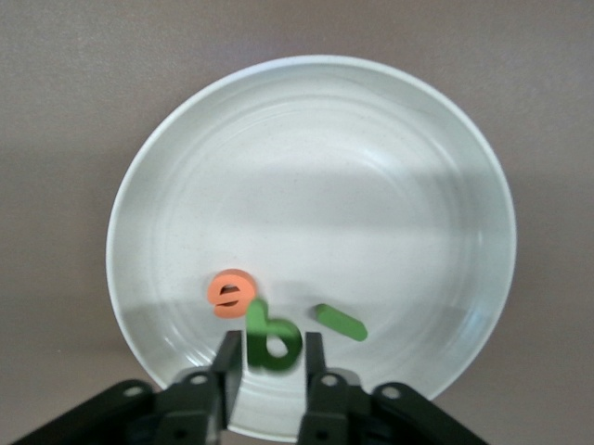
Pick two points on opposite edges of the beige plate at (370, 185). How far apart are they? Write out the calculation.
Actual size ≈ 19.0 cm
Opposite edges: (110, 215), (515, 233)
Size in the image = sqrt((515 - 110)^2 + (233 - 215)^2) = 405 px
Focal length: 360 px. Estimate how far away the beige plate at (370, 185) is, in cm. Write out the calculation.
Distance = focal length * actual size / size in the image = 360 * 19.0 / 405 = 16.9 cm
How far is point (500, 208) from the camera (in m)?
0.174
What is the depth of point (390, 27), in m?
0.171
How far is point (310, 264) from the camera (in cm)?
19.3
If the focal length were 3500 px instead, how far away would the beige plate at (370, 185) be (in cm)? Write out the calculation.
Distance = focal length * actual size / size in the image = 3500 * 19.0 / 405 = 164.2 cm
